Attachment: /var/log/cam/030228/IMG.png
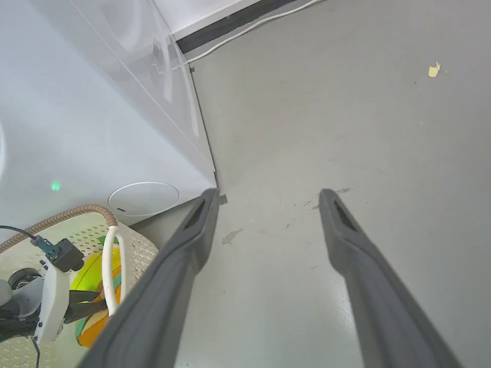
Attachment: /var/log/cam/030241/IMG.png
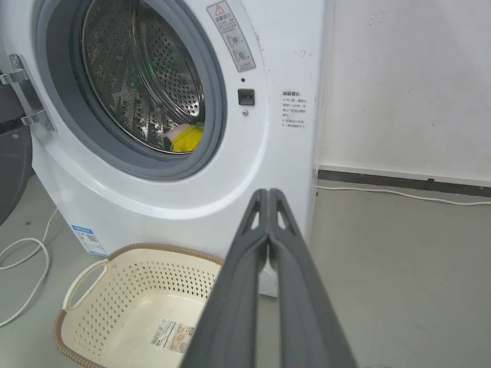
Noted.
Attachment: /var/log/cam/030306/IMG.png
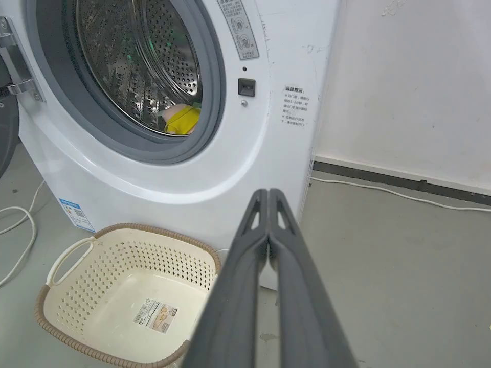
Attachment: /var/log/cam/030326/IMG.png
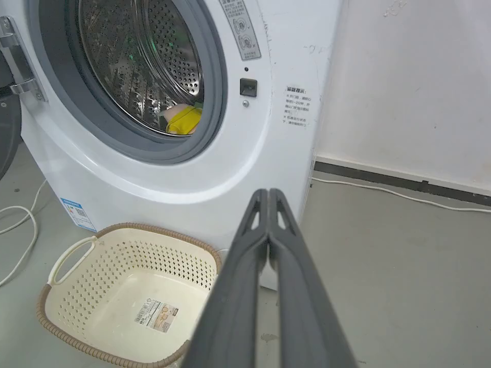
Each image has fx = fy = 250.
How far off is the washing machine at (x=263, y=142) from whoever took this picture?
347 mm
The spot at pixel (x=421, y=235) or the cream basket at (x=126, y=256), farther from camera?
the spot at pixel (x=421, y=235)
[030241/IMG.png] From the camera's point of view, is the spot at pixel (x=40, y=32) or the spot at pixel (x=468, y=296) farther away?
the spot at pixel (x=468, y=296)
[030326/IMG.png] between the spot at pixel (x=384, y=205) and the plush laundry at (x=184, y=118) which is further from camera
the spot at pixel (x=384, y=205)
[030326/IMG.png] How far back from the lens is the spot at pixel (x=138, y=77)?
598 mm
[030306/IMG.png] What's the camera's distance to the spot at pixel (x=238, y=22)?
284 mm
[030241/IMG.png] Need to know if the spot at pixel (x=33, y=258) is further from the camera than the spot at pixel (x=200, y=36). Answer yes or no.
yes
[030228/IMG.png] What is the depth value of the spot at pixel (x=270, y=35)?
685 mm
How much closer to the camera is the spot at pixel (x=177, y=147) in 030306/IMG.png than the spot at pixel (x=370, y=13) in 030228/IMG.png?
169 mm
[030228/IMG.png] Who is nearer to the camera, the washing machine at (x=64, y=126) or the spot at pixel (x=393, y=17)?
the washing machine at (x=64, y=126)
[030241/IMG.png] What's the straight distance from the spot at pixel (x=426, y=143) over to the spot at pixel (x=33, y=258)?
1303 mm
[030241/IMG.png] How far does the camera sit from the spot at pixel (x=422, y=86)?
691 mm
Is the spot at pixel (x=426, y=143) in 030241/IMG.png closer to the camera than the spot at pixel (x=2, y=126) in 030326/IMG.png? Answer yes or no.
no
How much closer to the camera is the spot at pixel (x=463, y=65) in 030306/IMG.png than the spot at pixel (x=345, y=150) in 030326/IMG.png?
267 mm
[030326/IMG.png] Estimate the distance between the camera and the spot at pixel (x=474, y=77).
617 mm
